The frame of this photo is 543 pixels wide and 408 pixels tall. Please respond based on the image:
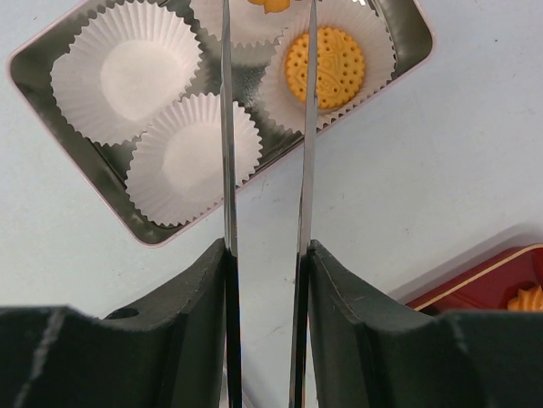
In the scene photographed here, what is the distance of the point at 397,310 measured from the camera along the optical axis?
0.08 m

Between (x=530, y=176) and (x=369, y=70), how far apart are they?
14.8cm

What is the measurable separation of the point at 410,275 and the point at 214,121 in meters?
0.17

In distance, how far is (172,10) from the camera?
0.643ft

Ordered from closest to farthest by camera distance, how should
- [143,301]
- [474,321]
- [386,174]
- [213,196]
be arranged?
[474,321]
[143,301]
[213,196]
[386,174]

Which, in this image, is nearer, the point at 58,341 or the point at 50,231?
the point at 58,341

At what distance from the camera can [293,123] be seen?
207mm

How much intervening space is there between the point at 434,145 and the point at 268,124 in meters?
0.12

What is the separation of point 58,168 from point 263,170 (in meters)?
0.13

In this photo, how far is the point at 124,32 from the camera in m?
0.20

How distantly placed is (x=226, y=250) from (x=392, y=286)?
0.17m

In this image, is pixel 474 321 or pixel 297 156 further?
pixel 297 156

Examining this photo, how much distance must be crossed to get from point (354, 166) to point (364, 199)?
0.079ft

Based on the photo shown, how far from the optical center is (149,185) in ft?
0.69

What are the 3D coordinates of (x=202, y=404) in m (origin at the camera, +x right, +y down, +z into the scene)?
(-0.017, 0.050, 0.088)

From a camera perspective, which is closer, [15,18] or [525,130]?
[15,18]

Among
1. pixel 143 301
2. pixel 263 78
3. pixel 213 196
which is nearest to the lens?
pixel 143 301

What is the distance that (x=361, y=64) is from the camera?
8.32 inches

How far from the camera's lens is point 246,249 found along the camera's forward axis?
23.9cm

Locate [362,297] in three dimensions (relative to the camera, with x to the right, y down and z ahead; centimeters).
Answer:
(2.2, 2.3, 8.7)

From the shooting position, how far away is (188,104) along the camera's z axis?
199mm

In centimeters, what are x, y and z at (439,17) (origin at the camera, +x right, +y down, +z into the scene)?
(11.0, -12.1, 23.0)

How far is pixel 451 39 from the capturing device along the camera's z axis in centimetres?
23.3
